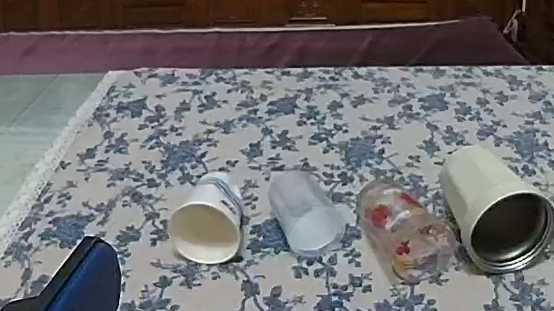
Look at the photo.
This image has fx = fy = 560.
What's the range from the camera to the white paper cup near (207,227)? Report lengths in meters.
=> It's about 0.515 m away.
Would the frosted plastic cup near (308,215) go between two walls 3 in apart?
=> Yes
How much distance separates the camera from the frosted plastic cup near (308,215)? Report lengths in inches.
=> Depth: 21.6 in.
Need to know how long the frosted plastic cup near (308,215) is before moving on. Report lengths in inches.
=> About 3.7 in, I think.
